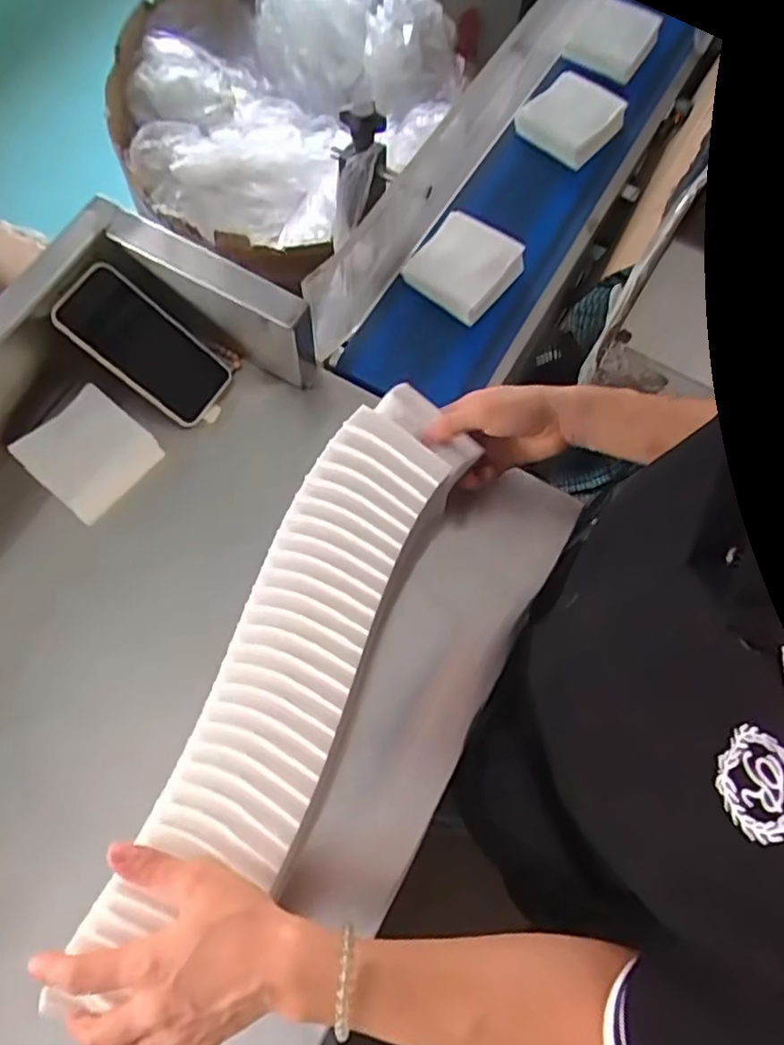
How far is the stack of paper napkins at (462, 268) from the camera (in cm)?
67.3
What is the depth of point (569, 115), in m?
0.717
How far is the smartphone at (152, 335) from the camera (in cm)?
61.0
